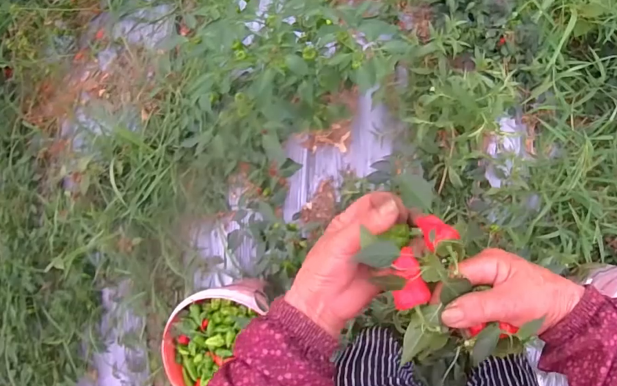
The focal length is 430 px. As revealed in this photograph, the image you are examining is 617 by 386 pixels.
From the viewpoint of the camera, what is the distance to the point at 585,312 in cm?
27.0

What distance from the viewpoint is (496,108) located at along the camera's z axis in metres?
0.790

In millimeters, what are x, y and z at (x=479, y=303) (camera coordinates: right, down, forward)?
(120, 80, 280)

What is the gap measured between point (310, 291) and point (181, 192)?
3.375 ft

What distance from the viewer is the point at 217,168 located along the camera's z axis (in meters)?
1.212

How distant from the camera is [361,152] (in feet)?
4.099

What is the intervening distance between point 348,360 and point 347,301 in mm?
474

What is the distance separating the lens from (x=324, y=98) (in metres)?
1.272

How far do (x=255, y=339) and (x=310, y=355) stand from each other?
0.161ft

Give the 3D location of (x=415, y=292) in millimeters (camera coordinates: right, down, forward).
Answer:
(75, 72, 293)

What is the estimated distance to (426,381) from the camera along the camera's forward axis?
76.9 centimetres

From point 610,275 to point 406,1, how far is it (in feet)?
3.244

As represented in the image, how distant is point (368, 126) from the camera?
1.223 metres

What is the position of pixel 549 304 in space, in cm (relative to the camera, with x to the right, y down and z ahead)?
(17.6, 8.5, 27.3)

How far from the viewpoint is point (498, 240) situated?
0.915m

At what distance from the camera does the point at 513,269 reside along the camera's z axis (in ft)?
0.960
